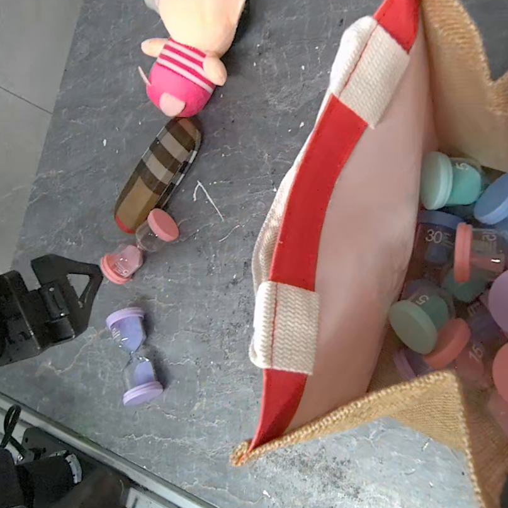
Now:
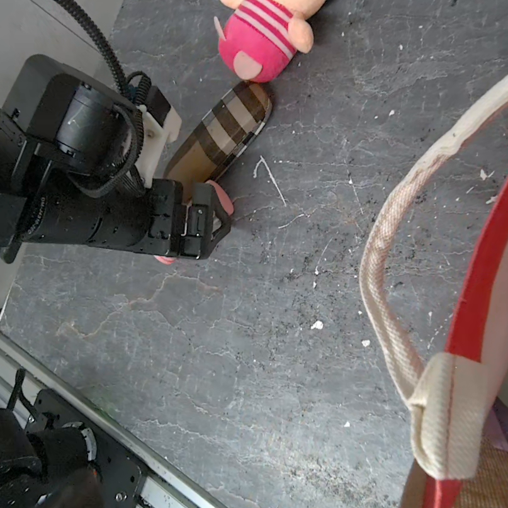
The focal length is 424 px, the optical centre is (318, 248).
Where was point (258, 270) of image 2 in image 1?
[206, 281]
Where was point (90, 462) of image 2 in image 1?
[77, 484]
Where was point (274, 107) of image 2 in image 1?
[203, 136]
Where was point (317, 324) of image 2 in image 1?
hidden
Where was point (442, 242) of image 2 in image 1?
hidden
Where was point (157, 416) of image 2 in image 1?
[133, 430]
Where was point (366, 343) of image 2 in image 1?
hidden
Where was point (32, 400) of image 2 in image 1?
[20, 439]
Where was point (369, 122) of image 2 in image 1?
[284, 135]
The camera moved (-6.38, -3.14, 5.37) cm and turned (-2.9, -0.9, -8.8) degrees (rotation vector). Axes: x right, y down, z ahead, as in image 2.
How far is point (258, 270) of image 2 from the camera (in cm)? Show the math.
In image 1: (206, 281)
Lens distortion: small
Without the rotation = (206, 281) rotated by (2.9, 0.9, 8.8) degrees = (211, 243)
Parallax in x = 211 − 258 = -47 px
Pixels from centre = 211 − 318 = -107 px
Depth = (focal length × move right − pixels from centre × move ahead) / parallax = (424 × (-6.38) − (-107) × 5.37) / (-47) = (-2705.12 − (-574.59)) / (-47) = -2130.53 / (-47) = 45.3 cm
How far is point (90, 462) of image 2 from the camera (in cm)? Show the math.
In image 1: (77, 484)
Lens distortion: small, but non-square pixels can throw off triangulation
Estimated depth ≈ 47.9 cm
